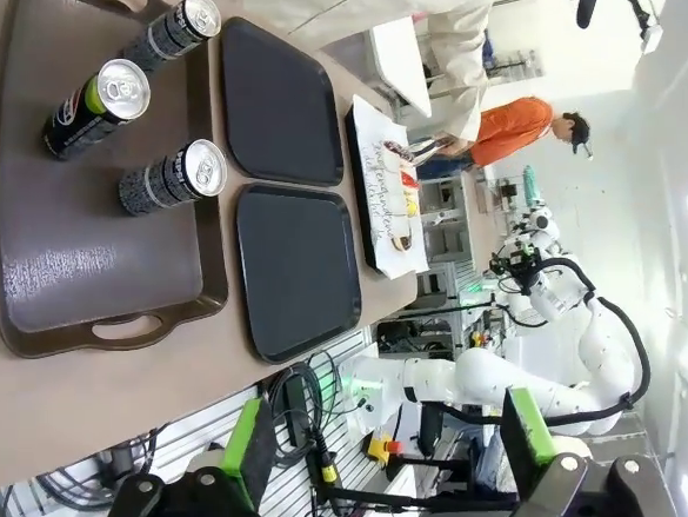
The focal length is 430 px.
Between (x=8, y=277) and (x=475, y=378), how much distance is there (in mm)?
918

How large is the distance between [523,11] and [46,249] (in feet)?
16.521

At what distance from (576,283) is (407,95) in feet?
2.789

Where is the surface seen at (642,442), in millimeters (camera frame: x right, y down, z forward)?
(3388, 2084, 3676)

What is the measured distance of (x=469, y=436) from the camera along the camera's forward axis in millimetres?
3110

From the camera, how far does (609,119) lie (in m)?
3.694

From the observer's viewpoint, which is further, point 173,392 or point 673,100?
point 673,100

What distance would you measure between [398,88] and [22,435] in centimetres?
137.8

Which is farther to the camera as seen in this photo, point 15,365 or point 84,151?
point 84,151

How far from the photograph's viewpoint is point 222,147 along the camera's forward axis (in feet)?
1.811

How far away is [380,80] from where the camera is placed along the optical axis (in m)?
1.274

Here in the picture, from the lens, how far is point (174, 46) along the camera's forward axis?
0.373 metres

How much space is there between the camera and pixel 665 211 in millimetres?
3163

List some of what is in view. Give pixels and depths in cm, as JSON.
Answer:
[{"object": "drinks", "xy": [174, 176], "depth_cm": 34.7}]

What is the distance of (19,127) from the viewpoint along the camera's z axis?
295mm

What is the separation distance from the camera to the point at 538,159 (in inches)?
168.71

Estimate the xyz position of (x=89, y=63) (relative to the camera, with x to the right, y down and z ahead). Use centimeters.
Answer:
(-27.0, -20.7, 36.2)

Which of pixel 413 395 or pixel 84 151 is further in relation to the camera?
pixel 413 395
